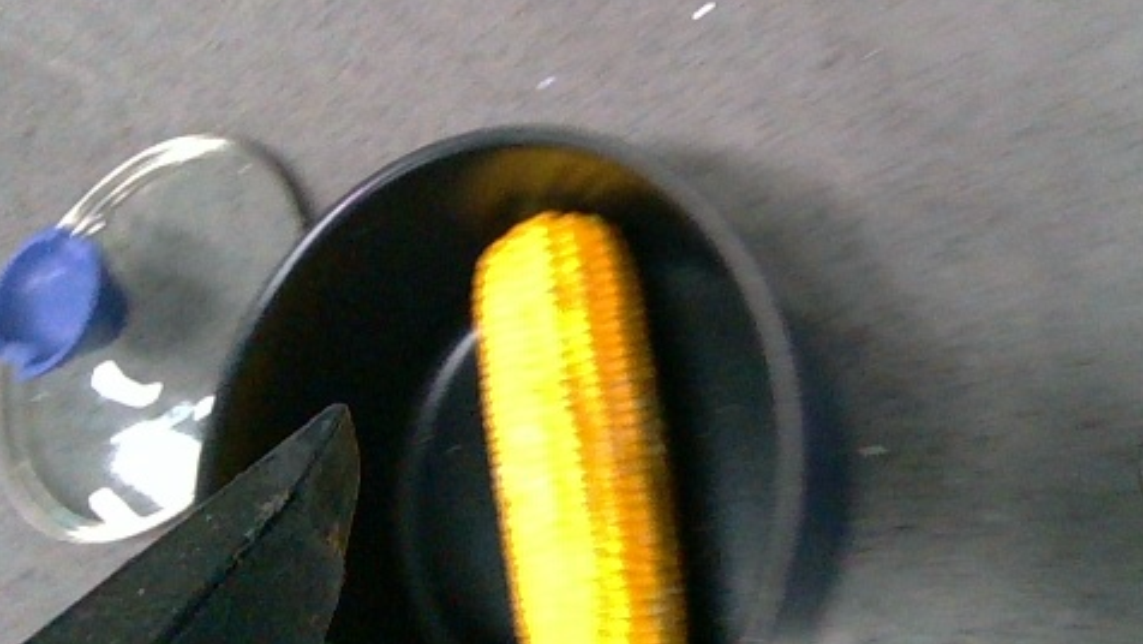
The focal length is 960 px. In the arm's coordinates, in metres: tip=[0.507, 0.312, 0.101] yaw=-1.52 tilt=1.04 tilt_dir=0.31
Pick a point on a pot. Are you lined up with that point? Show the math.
Pot: at (791, 424)
Spot straight below the gripper: (960, 589)
Offset right in the picture ≈ -0.021 m
Offset up in the picture ≈ 0.027 m
Picture right, in the arm's axes = (cos(yaw), sin(yaw)) = (cos(-1.52), sin(-1.52)) = (0.051, -0.999)
Picture up, in the arm's axes = (-sin(yaw), cos(yaw)) = (0.999, 0.051)
Move = offset right · picture right + offset up · picture up = -0.021 · (0.051, -0.999) + 0.027 · (0.999, 0.051) = (0.026, 0.022) m
Goal = tip + move = (0.507, 0.312) + (0.026, 0.022) = (0.533, 0.334) m
Distance to move = √(0.026² + 0.022²) = 0.034 m
Lined up (within 0.02 m)? 0.034 ≥ 0.02, so no
